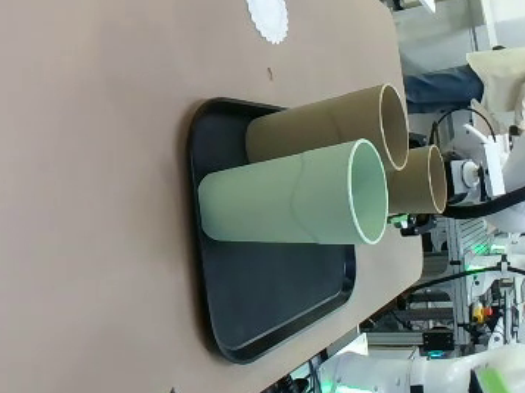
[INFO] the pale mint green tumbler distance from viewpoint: 40.9 cm.
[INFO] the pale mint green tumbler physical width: 7.3 cm.
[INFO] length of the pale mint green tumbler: 17.0 cm.
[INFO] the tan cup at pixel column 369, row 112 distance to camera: 48.6 cm.
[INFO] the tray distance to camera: 56.5 cm.
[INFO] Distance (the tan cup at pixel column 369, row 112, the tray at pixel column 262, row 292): 22.4 cm.
